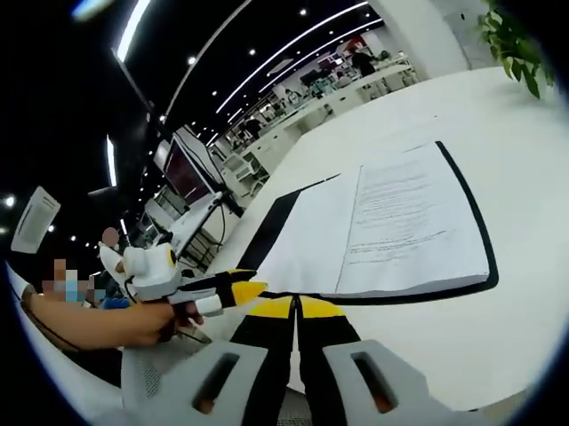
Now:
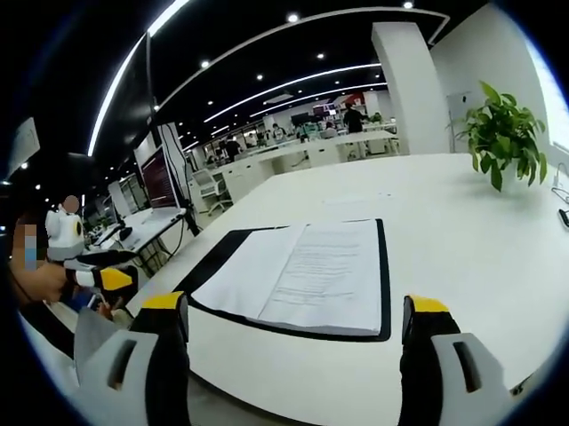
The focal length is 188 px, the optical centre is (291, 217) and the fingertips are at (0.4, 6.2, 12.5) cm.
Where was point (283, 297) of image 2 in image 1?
[360, 257]
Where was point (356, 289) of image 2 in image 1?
[447, 225]
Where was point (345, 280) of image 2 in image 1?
[430, 216]
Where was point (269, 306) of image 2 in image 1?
[347, 273]
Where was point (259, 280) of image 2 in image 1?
[325, 243]
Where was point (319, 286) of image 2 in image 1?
[401, 231]
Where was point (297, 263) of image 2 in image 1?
[365, 210]
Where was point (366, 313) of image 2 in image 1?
[470, 253]
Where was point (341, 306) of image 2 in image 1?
[438, 251]
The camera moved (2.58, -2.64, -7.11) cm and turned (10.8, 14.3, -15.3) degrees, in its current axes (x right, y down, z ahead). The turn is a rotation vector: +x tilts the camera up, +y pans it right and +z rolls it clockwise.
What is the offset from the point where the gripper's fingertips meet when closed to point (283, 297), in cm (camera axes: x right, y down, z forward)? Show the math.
Same point in image 1: (360, 257)
Lens distortion: too large to triangulate
Depth by eye ≈ 29.8 cm
Right of the camera ≈ -1.4 cm
Down from the camera ≈ 13.5 cm
Offset = (right, down, depth) − fingertips = (-1.4, 13.5, 29.8) − (0.4, 6.2, 12.5) = (-1.8, 7.3, 17.3) cm
Would closing now pinch that exact spot? no
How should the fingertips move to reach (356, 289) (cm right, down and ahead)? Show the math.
Same point in image 1: (447, 225)
Lens distortion: too large to triangulate
Depth by eye ≈ 26.8 cm
Right of the camera ≈ 10.1 cm
Down from the camera ≈ 11.3 cm
Offset = (right, down, depth) − fingertips = (10.1, 11.3, 26.8) − (0.4, 6.2, 12.5) = (9.7, 5.1, 14.3) cm
Would closing now pinch that exact spot? no
